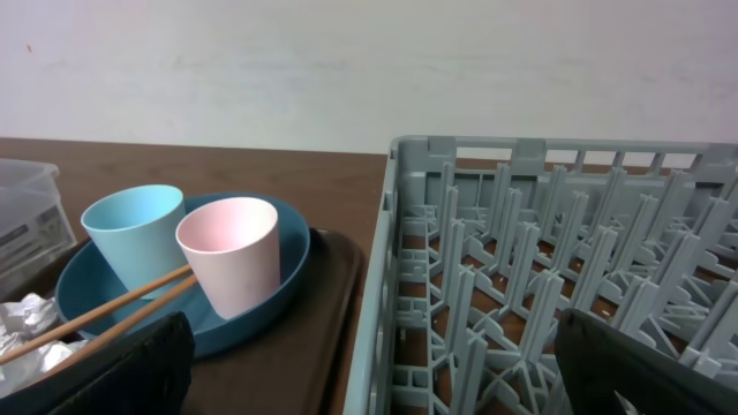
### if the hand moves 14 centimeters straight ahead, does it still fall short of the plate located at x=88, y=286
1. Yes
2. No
1.

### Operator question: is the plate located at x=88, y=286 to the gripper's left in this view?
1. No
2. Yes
2.

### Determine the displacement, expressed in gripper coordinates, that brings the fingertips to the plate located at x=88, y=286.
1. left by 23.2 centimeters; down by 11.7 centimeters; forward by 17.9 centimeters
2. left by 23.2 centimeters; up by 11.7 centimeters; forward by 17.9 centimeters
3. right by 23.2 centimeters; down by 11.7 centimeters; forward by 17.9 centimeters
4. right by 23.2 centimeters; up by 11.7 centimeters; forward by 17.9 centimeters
1.

